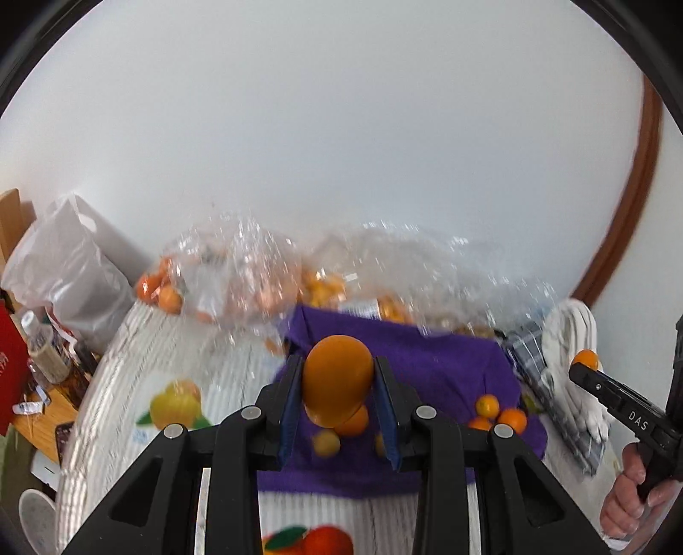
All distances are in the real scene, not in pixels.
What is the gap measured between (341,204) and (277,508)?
0.377 metres

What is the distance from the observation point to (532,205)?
37.0 centimetres

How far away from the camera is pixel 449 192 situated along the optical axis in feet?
1.184

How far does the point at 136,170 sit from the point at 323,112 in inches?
12.13

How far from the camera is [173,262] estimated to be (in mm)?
273

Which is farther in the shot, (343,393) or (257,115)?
(257,115)

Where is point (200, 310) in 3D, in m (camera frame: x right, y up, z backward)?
(-0.165, -0.017, -0.282)

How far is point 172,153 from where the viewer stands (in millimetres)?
291

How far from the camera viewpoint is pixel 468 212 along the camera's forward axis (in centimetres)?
38.1

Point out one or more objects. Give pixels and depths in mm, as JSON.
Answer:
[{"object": "tablecloth", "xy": [141, 376], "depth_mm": 216}, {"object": "purple towel", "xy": [427, 363], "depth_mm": 343}, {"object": "small yellow fruit", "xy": [326, 443], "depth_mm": 208}, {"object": "smooth orange mango-like fruit", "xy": [337, 379], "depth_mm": 104}]

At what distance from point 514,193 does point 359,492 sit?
0.484 m

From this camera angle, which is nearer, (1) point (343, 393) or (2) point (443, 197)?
(1) point (343, 393)

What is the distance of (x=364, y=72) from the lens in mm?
250

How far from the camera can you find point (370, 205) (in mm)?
369

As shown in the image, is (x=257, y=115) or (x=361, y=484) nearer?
(x=361, y=484)

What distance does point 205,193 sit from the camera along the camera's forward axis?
0.337m

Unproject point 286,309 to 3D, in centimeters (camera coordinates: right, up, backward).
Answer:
(-6.3, -1.6, -31.0)

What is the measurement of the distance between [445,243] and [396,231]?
7.4 centimetres
